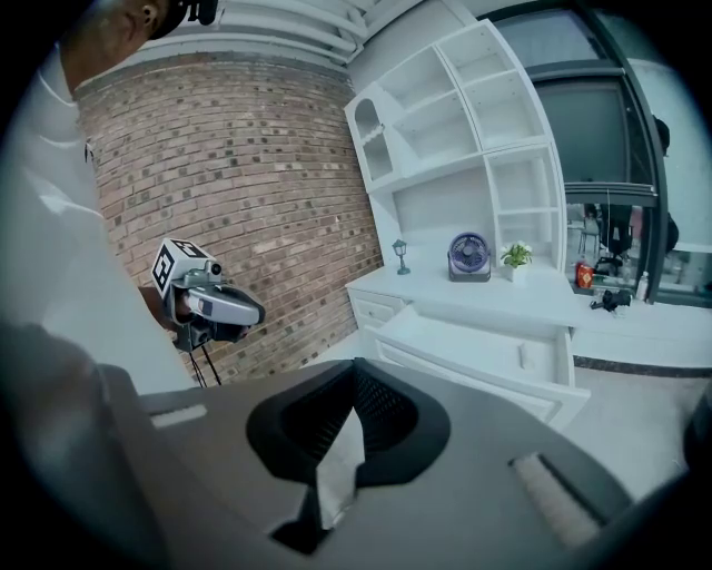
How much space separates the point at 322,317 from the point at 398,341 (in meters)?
0.69

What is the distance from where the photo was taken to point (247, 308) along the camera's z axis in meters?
0.18

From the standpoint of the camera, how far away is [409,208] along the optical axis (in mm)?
1164

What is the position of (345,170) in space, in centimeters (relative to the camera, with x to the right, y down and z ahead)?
(-8.0, -77.5, 106.3)

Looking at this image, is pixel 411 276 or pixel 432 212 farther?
pixel 432 212

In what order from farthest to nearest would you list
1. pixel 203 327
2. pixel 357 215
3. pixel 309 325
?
pixel 357 215 > pixel 309 325 > pixel 203 327

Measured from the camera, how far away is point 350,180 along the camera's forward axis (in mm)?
1101

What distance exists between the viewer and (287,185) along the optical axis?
0.83 m

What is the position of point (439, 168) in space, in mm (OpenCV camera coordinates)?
(415, -559, 698)

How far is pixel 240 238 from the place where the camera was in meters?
0.72

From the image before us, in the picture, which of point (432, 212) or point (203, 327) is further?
point (432, 212)

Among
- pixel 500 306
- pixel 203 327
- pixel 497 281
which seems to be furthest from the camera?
pixel 497 281

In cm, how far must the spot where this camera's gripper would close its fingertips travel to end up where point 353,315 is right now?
112.0

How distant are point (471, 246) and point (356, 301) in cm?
64.4

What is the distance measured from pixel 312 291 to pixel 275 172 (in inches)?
28.18

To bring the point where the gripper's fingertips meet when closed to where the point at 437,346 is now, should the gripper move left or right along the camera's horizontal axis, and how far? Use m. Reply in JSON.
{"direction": "right", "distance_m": 0.284}

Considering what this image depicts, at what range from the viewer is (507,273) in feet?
1.72

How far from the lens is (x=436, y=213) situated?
103.5 centimetres

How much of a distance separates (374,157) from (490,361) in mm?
1219

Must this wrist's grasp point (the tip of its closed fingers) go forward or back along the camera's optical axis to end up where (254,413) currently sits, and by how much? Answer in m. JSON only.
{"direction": "back", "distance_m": 0.067}

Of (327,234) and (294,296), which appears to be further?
(327,234)

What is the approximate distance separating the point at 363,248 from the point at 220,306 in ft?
3.62

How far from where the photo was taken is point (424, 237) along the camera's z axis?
117.2cm

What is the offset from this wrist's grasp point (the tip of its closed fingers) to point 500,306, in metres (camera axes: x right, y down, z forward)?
(0.439, 0.026, 0.308)

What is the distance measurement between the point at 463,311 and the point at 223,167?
122.9 centimetres

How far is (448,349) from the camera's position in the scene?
0.50m

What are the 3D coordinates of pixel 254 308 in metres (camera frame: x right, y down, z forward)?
(-0.128, 0.035, 0.190)
